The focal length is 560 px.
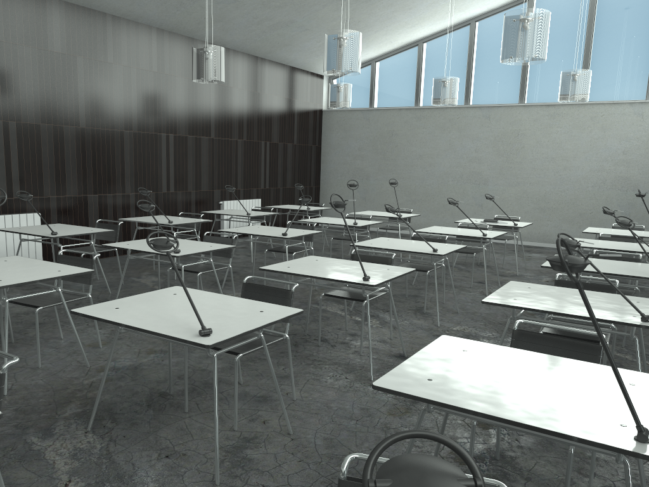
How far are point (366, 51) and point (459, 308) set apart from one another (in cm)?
724

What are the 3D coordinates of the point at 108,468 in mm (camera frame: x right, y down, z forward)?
(-983, 1024, 2554)

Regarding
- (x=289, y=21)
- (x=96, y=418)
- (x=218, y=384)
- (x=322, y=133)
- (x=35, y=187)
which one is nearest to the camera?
(x=96, y=418)

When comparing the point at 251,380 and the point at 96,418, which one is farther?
the point at 251,380

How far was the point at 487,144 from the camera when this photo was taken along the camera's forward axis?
10.5 m

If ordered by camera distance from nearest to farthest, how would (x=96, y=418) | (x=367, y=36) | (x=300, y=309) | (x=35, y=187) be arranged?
(x=300, y=309)
(x=96, y=418)
(x=35, y=187)
(x=367, y=36)

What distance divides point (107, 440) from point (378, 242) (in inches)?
125

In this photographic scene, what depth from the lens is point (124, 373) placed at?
366cm

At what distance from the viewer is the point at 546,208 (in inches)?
397

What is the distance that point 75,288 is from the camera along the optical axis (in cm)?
593

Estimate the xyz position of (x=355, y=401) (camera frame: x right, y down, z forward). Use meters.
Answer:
(0.18, 0.94, 3.34)

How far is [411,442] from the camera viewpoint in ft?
6.66

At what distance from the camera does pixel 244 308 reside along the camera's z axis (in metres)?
2.83

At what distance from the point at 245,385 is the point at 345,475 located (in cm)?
229

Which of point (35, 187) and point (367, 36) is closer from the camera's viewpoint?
point (35, 187)

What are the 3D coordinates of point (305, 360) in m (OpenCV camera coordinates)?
(-0.14, 0.83, 3.99)

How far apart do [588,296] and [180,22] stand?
7049 mm

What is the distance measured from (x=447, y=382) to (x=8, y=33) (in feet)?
21.8

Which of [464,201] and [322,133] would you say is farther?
[322,133]

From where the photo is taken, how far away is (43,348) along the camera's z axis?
4.08 metres

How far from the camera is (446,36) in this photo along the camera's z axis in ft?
36.0

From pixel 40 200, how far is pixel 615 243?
21.6ft

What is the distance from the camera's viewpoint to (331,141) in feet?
40.0
